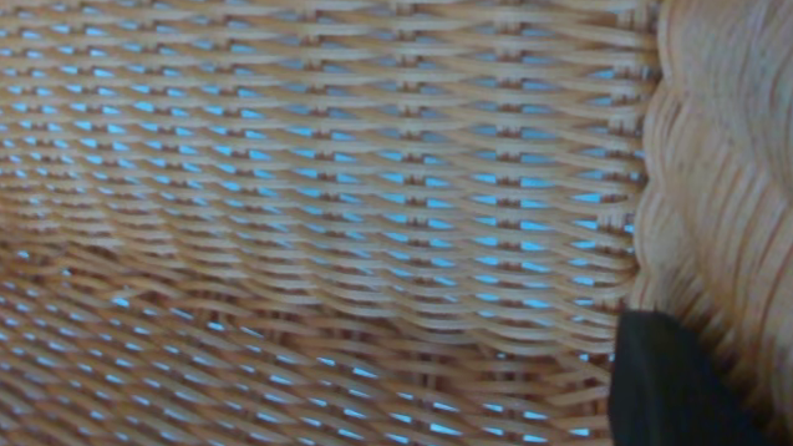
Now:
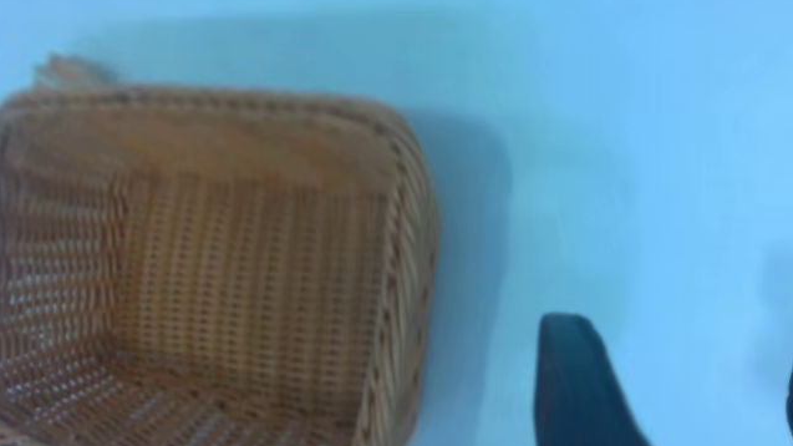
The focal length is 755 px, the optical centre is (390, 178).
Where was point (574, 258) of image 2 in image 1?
out of view
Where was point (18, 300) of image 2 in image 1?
out of view
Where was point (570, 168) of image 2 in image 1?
out of view
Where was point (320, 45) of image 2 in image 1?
out of view
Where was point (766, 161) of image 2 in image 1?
out of view
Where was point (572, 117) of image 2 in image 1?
out of view
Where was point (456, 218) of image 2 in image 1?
out of view
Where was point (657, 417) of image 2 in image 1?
out of view
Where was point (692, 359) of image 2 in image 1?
out of view
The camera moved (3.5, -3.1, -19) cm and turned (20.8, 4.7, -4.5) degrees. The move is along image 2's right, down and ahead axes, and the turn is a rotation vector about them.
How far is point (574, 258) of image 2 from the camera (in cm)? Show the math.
In image 1: out of view, so can't triangulate
Depth by eye ≈ 37.5 cm
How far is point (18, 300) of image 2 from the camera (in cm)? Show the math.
In image 1: out of view, so can't triangulate
Depth by eye ≈ 46.8 cm
